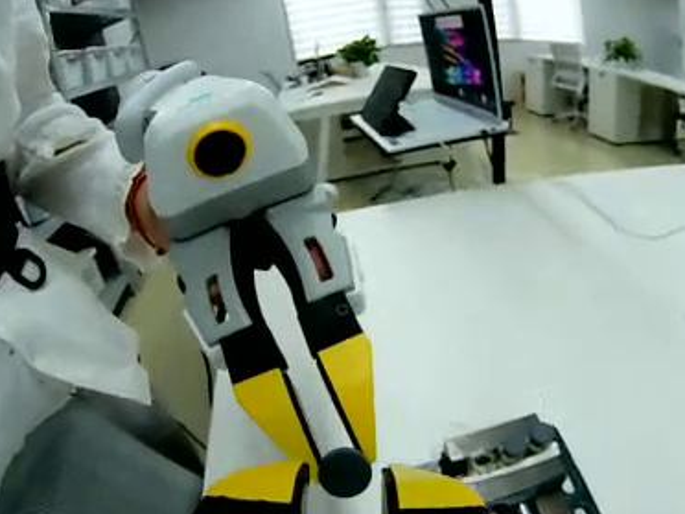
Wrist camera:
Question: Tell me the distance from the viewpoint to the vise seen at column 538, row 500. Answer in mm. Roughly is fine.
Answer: 214

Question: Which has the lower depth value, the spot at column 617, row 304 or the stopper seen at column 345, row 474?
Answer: stopper seen at column 345, row 474

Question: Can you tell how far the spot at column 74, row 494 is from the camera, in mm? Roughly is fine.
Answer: 204

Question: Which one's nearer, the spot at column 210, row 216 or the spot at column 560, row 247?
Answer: spot at column 210, row 216

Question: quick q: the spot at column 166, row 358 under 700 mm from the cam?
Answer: no

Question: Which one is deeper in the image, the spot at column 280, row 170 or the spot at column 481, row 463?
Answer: spot at column 481, row 463

